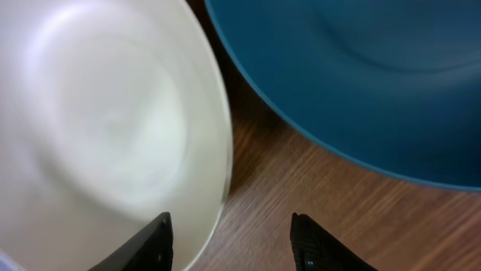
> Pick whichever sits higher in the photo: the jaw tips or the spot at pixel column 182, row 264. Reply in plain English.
In the photo, the jaw tips appear higher than the spot at pixel column 182, row 264.
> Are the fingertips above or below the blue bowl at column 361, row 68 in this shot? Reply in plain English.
The fingertips appear below the blue bowl at column 361, row 68 in the shot.
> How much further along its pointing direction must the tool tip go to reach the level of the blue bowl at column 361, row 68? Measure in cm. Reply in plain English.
The forward distance from the fingertips along the tool axis to the blue bowl at column 361, row 68 is 6.0 cm.
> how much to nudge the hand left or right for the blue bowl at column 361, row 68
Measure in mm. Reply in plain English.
The lateral move that lines the hand up with the blue bowl at column 361, row 68 is 65 mm to the right.
